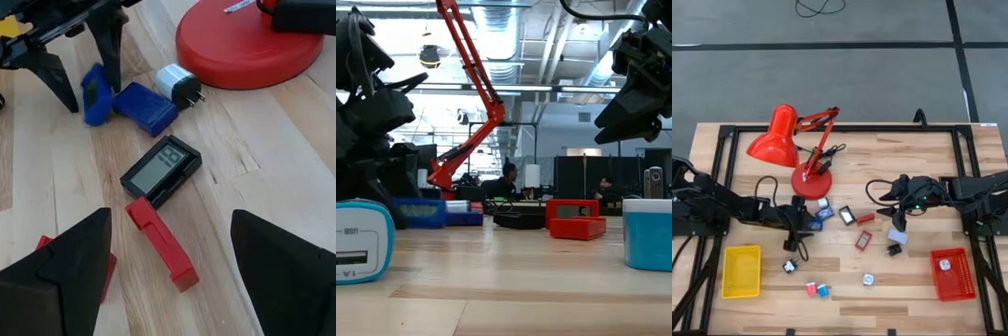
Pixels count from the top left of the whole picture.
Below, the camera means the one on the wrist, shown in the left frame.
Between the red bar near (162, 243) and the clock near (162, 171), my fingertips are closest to the red bar.
